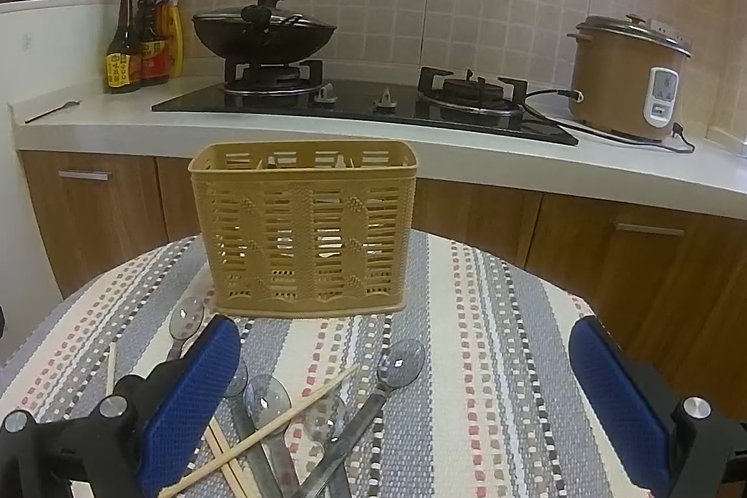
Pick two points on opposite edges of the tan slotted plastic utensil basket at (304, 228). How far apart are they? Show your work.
Actual size ~ 16.4 cm
Edges: (301, 140), (309, 318)
Size in the image = sqrt((309 - 301)**2 + (318 - 140)**2) = 178 px
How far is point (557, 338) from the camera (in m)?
0.351
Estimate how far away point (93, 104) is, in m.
0.656
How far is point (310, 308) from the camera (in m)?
0.358
